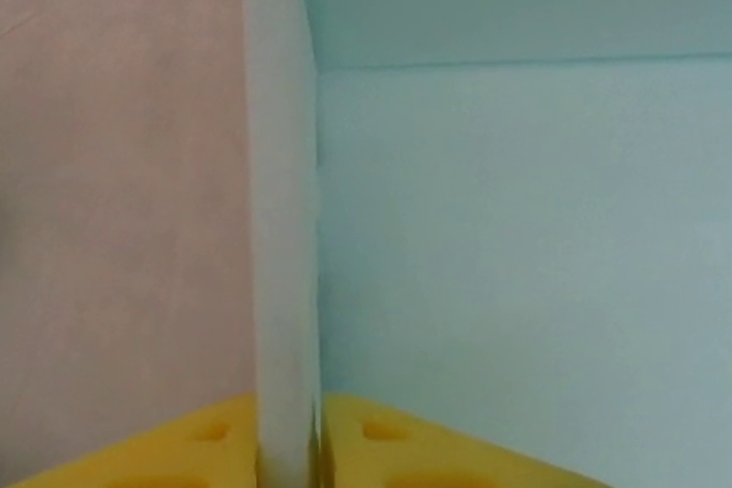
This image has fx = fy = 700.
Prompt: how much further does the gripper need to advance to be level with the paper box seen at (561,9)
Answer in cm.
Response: 4

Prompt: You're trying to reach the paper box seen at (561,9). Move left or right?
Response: right

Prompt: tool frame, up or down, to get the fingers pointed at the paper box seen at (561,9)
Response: up

